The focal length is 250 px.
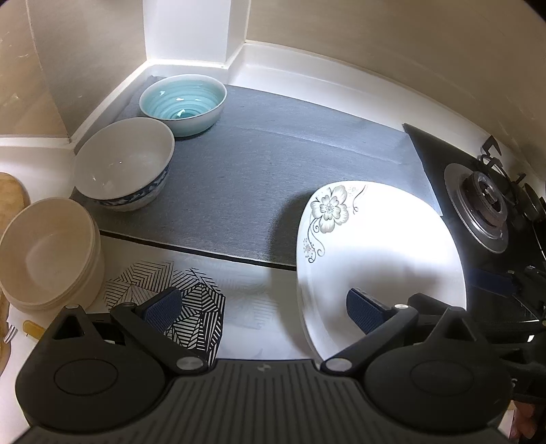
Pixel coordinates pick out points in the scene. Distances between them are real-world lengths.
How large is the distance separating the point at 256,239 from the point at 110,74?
1.076 ft

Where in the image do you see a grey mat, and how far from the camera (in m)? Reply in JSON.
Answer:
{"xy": [273, 171], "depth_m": 0.307}

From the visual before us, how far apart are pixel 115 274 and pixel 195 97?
27.6 centimetres

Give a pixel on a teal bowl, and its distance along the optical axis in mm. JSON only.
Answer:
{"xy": [183, 102], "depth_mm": 340}

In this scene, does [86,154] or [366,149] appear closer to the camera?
[86,154]

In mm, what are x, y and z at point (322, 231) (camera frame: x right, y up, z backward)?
(53, -2, -246)

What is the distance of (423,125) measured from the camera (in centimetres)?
46.5

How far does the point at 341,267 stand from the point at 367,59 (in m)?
0.456

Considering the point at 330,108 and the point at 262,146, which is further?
the point at 330,108

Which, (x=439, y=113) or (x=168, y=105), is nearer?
(x=168, y=105)

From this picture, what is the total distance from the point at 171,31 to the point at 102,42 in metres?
0.124

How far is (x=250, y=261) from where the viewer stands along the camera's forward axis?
245 millimetres

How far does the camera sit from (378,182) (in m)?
0.327

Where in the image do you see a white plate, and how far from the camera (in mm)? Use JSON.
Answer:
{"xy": [382, 260], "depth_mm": 265}

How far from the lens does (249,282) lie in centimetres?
23.5

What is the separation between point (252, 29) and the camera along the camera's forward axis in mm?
403

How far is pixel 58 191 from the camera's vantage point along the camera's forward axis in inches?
9.84

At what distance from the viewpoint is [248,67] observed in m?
0.452

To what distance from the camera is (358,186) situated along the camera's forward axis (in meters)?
0.262

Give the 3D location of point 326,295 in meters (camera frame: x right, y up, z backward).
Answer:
(0.054, -0.062, -0.228)
